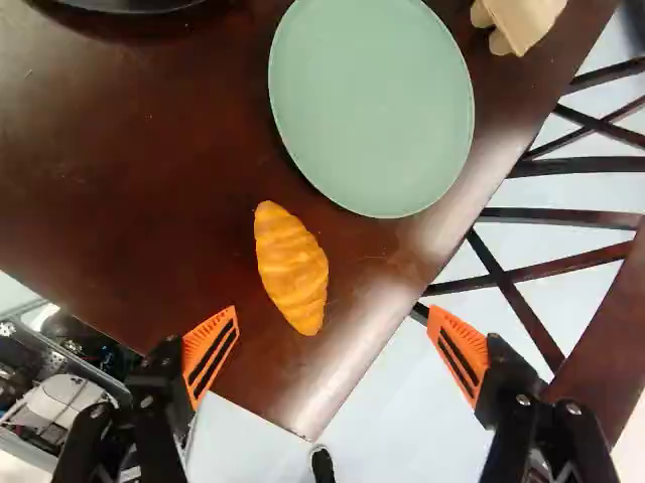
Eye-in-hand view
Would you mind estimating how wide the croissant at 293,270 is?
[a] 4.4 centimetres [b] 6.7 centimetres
b
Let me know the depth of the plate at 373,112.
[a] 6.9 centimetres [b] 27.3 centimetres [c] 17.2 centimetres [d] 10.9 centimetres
b
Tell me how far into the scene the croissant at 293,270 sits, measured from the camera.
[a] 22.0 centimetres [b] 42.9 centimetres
a
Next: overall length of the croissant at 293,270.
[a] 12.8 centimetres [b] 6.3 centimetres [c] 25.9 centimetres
a
